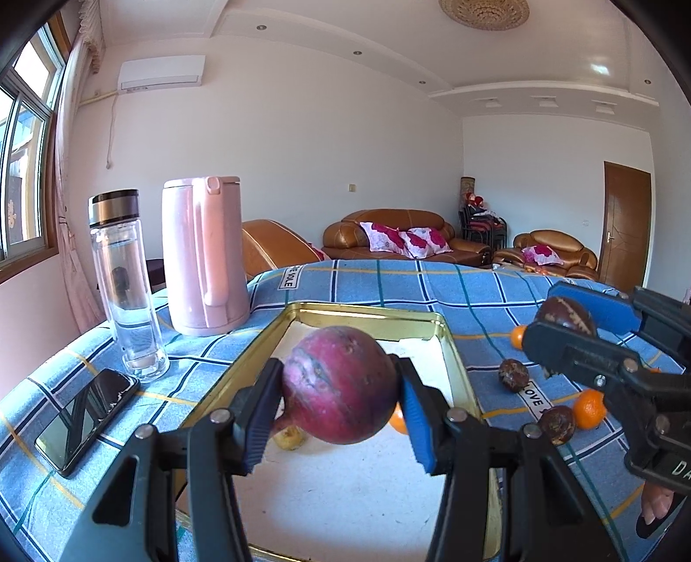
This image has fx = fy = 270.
- lens-to-spot at pixel [421, 147] distance: 3.45 metres
- true distance the spot at pixel [484, 369] to the spot at pixel [419, 358]: 0.08 metres
- estimated depth of the spot at pixel [419, 358]: 0.30 metres
- the spot at pixel [510, 132] depth (from camera): 3.30 metres
- the spot at pixel [440, 179] distance to camera: 3.81 metres
- the spot at pixel [484, 369] range from camera: 0.28 metres
- which farther the spot at pixel [457, 87] or the spot at pixel [546, 305]: The spot at pixel [457, 87]
